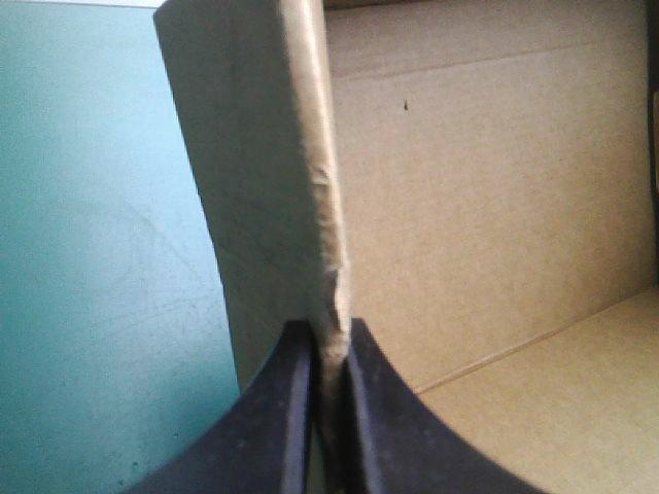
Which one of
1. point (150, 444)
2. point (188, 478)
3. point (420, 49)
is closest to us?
point (188, 478)

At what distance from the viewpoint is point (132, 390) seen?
372 millimetres

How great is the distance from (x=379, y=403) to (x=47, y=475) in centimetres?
34.4

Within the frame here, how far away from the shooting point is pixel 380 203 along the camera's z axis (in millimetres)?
207

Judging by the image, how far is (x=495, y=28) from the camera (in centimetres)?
21.8

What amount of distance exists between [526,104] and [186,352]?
0.30 m

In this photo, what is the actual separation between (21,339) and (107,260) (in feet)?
0.26

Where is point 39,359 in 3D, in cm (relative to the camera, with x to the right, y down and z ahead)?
(-20.1, 9.7, 36.3)

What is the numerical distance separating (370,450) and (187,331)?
35.8 cm

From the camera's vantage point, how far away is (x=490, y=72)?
220mm

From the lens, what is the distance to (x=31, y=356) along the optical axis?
0.36 meters

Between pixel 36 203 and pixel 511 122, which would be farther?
pixel 36 203

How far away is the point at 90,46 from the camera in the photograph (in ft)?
1.61

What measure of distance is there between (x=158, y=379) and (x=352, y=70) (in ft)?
0.94

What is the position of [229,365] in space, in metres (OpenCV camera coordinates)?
(-0.075, 0.113, 0.400)

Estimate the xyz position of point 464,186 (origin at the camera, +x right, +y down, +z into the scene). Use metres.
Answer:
(0.061, -0.015, 0.222)

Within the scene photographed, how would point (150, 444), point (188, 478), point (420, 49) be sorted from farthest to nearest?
point (150, 444) > point (420, 49) > point (188, 478)

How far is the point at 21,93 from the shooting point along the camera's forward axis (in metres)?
0.45

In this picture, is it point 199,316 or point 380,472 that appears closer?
point 380,472

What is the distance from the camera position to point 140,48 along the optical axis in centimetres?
50.8

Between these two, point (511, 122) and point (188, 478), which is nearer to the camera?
point (188, 478)

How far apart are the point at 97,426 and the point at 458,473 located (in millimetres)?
359

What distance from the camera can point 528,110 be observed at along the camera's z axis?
0.756ft
